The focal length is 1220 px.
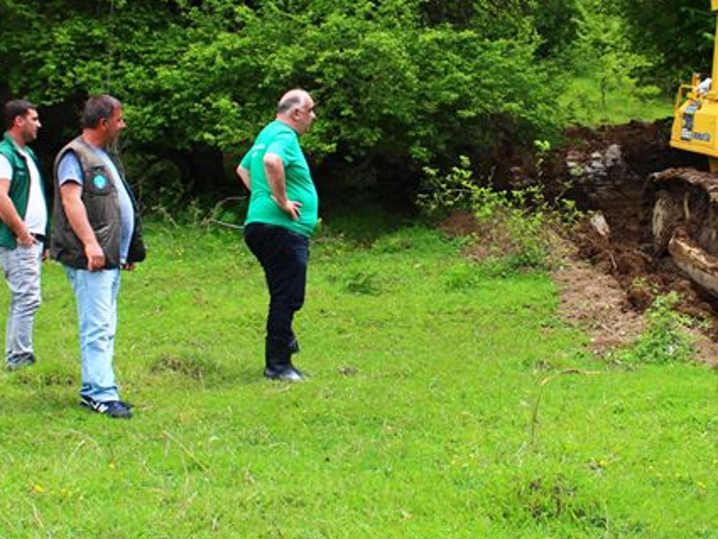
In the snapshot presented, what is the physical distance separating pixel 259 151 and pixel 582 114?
1533cm

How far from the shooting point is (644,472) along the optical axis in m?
5.73

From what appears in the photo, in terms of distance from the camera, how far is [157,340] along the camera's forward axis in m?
9.76

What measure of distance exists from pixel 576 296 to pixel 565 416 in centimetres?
411

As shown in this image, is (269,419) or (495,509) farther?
(269,419)

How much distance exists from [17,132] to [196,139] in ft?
22.3

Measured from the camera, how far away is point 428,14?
15.8 metres

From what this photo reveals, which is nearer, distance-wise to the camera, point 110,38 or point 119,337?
point 119,337

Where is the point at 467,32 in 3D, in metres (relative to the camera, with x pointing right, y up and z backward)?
(1.32, 2.90, -14.73)

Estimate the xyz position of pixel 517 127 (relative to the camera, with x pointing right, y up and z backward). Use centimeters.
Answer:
(206, 184, -1560)

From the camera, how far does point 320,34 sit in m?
13.8

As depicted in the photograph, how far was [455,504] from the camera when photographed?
17.3ft

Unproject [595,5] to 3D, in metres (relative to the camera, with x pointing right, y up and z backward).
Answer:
(3.77, 4.20, -19.04)

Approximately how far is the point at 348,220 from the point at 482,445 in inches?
387

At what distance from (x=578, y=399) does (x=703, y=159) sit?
7.71 meters

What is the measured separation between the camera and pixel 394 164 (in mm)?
16181

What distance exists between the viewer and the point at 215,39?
14.5 m

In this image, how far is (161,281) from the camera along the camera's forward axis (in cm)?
1254

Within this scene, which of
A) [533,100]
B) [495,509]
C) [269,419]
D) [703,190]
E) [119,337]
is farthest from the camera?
[533,100]

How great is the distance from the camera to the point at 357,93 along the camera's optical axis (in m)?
14.2

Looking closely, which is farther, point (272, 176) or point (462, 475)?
point (272, 176)

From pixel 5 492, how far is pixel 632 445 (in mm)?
3021

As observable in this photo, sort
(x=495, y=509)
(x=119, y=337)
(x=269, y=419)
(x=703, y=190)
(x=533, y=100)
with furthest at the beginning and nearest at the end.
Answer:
(x=533, y=100), (x=703, y=190), (x=119, y=337), (x=269, y=419), (x=495, y=509)
